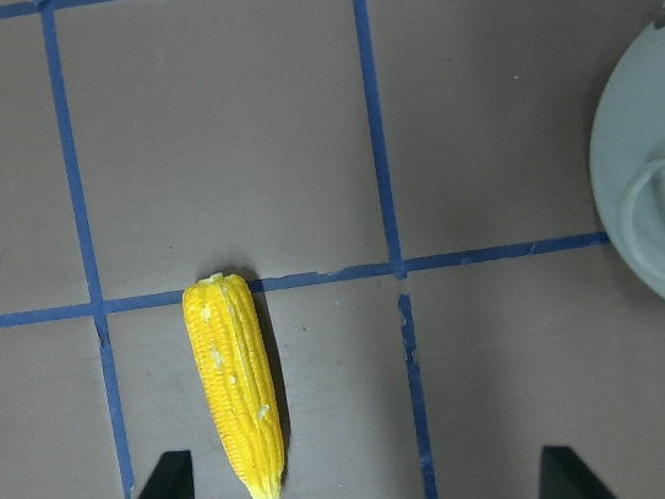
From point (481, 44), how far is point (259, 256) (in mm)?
223

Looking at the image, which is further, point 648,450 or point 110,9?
point 648,450

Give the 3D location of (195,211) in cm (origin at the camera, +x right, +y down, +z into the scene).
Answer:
(-10.2, -2.8, 42.1)

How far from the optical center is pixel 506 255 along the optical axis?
42.4 cm

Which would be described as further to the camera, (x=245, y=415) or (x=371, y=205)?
(x=371, y=205)

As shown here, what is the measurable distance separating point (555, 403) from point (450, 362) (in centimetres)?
8.7

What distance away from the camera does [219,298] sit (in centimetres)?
38.3

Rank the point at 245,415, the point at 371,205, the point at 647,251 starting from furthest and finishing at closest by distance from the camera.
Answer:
the point at 371,205 → the point at 245,415 → the point at 647,251

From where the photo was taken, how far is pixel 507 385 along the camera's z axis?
1.417ft

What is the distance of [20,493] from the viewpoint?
43.9 centimetres

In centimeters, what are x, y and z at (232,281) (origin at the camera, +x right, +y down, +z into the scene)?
(-7.0, 2.2, 39.4)

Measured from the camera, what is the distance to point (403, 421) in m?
0.435

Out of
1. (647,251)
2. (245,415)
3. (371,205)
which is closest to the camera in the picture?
(647,251)

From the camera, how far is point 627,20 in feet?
1.347

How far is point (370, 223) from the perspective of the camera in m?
0.421

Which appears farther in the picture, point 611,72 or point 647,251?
point 611,72

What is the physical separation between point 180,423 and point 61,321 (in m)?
0.120

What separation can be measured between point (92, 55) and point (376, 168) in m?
0.223

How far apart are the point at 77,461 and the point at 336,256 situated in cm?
25.9

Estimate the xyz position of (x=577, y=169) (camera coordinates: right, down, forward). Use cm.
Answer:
(17.9, -5.8, 41.9)

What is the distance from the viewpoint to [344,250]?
42.3 cm

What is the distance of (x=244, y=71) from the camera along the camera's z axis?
41.2 centimetres
